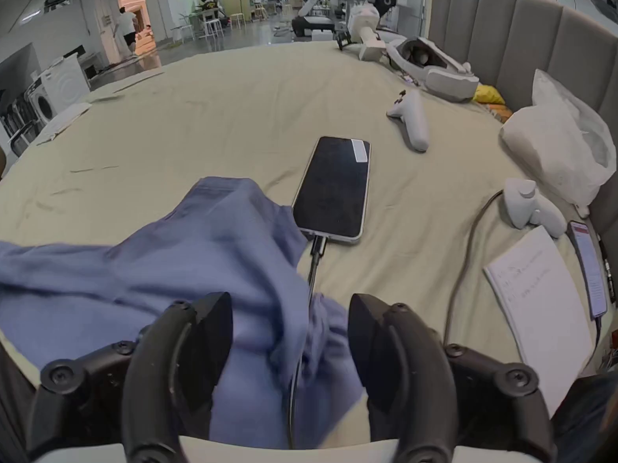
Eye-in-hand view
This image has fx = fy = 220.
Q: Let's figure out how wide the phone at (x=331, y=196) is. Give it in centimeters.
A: 7.2 centimeters.
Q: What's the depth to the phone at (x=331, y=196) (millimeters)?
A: 227 millimeters.
